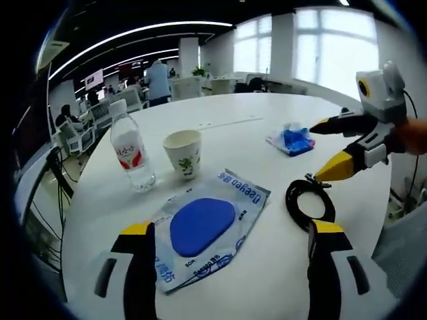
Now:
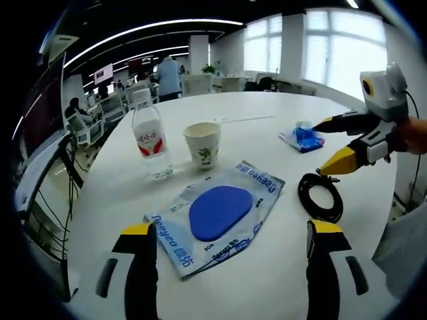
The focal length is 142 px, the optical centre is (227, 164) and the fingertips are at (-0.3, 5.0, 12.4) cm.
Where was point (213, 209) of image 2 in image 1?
[194, 223]
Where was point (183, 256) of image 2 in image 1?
[165, 271]
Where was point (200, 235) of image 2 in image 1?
[181, 251]
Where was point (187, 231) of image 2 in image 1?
[168, 246]
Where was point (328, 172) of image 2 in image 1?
[323, 179]
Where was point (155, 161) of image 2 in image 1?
[135, 174]
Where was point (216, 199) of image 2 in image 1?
[197, 212]
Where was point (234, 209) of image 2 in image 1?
[215, 222]
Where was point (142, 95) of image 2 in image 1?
[118, 107]
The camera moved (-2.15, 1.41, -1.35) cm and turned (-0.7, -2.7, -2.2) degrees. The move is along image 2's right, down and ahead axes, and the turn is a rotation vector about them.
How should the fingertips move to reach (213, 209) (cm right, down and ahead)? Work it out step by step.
Same point in image 1: (194, 223)
Lens distortion: too large to triangulate
Depth by eye ≈ 20.6 cm
Right of the camera ≈ -2.1 cm
Down from the camera ≈ 6.8 cm
From the fingertips = (right, down, depth) - fingertips = (-2.1, 6.8, 20.6) - (-0.3, 5.0, 12.4) = (-1.8, 1.8, 8.2) cm
If I closed now, would that point be between the fingertips? no
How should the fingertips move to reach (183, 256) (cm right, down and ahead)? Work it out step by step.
Same point in image 1: (165, 271)
Lens distortion: too large to triangulate
Depth by eye ≈ 14.6 cm
Right of the camera ≈ -5.6 cm
Down from the camera ≈ 11.7 cm
From the fingertips = (right, down, depth) - fingertips = (-5.6, 11.7, 14.6) - (-0.3, 5.0, 12.4) = (-5.3, 6.7, 2.2) cm
If I closed now, would that point be between the fingertips? no
